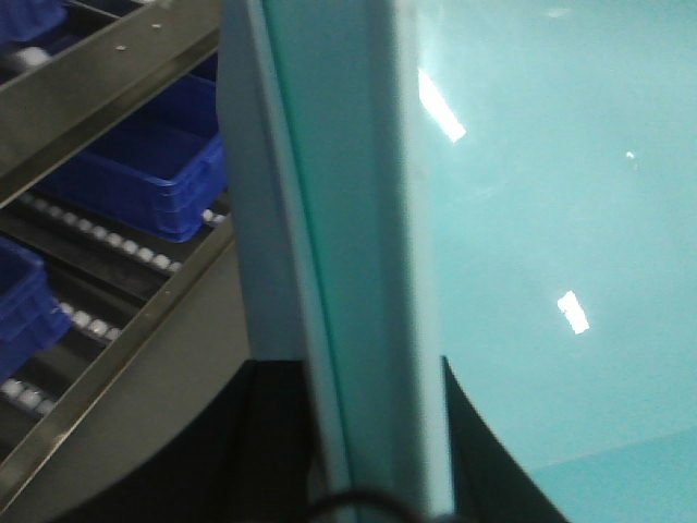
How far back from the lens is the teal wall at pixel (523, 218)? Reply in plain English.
Roughly 20.0 centimetres from the viewpoint.
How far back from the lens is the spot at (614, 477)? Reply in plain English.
Roughly 21.0 centimetres from the viewpoint.
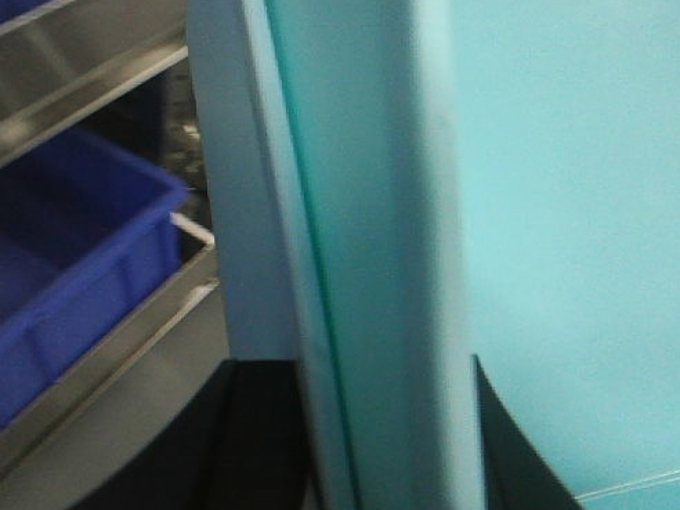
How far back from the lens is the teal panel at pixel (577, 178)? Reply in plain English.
Roughly 21.0 centimetres from the viewpoint.
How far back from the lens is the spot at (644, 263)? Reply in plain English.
Roughly 21.9 centimetres from the viewpoint.
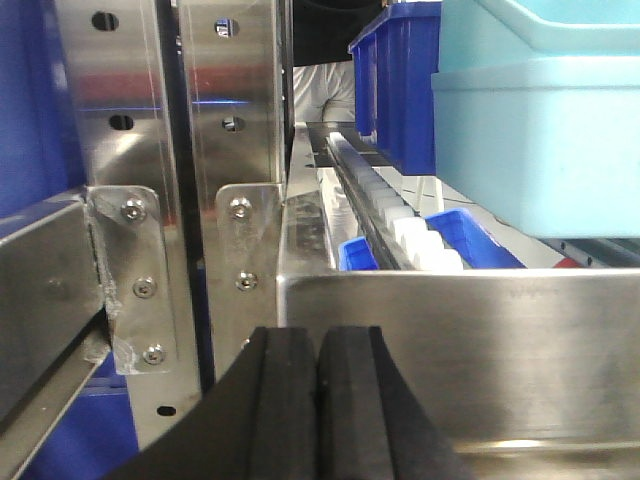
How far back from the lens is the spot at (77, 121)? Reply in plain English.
Roughly 27.3 centimetres from the viewpoint.
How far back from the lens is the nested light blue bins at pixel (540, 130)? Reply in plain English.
Roughly 27.0 centimetres from the viewpoint.
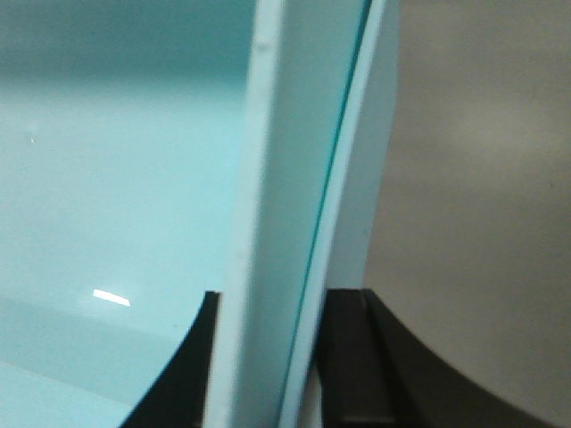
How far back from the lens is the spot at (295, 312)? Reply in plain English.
Roughly 9.8 centimetres from the viewpoint.
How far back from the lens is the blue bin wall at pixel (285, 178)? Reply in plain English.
Roughly 8.4 centimetres from the viewpoint.
